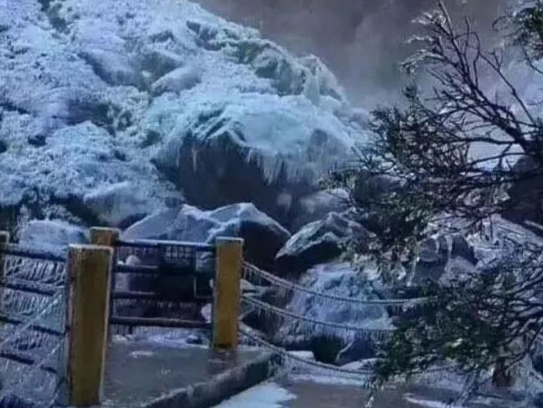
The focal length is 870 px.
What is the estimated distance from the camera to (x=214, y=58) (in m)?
4.42

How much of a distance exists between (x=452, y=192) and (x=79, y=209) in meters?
2.38

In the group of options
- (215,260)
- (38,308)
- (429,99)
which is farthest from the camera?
(215,260)

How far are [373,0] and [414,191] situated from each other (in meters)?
2.41

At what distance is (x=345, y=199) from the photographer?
287 centimetres

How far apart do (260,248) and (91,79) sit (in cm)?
118

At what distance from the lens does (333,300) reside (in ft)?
12.6

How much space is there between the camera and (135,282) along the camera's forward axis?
3630mm

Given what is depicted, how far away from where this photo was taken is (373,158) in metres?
2.53

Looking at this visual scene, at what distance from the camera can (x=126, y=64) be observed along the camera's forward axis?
4.31 metres

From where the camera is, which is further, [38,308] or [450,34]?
[38,308]

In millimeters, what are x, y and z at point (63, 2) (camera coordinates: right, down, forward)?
(-1074, -1041, 4406)

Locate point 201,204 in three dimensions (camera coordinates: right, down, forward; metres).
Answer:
(-0.33, 0.00, 4.14)

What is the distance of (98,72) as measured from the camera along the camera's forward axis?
4.26 metres

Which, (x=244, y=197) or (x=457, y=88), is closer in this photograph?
(x=457, y=88)

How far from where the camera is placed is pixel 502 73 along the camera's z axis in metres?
2.60

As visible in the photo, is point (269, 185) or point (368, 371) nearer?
point (368, 371)

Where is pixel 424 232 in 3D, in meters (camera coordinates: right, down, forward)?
(0.39, 0.07, 2.27)

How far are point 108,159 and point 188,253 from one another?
2.68 ft

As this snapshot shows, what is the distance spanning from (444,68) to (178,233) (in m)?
1.93

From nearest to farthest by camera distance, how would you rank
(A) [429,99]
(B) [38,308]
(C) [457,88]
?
1. (C) [457,88]
2. (A) [429,99]
3. (B) [38,308]

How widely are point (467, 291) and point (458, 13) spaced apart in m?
2.21

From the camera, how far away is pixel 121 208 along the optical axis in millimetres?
4092
